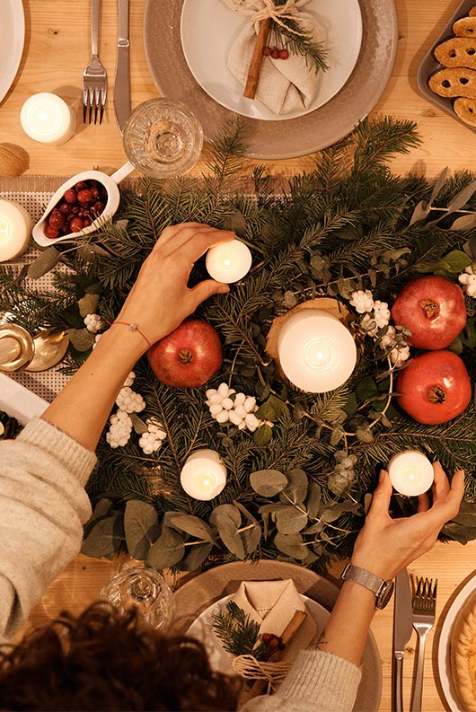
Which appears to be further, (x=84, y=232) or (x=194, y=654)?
(x=84, y=232)

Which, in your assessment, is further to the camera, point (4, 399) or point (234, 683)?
point (4, 399)

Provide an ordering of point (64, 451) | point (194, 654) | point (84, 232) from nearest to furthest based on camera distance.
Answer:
point (194, 654) → point (64, 451) → point (84, 232)

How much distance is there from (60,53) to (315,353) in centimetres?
66

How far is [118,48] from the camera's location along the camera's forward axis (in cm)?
93

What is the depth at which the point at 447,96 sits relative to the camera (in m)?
0.92

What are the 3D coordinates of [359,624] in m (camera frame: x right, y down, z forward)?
(0.17, 0.36, 0.80)

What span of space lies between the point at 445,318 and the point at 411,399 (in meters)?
0.12

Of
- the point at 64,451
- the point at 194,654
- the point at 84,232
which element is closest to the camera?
the point at 194,654

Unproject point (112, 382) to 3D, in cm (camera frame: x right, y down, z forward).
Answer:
(-16, 3, 75)

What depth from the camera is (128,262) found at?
0.83m

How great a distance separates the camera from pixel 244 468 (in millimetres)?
854

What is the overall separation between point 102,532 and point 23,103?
685mm

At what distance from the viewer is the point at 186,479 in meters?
0.81

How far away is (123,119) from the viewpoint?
93 cm

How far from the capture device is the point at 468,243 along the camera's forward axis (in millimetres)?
837

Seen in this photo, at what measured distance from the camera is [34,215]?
93cm

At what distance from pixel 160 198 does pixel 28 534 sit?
47 cm

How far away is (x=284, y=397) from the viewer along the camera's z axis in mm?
819

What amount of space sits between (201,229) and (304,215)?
0.49ft

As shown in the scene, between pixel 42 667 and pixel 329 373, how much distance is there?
43cm

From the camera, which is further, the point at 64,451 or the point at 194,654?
the point at 64,451

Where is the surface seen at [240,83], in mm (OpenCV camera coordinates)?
(3, -423, 913)
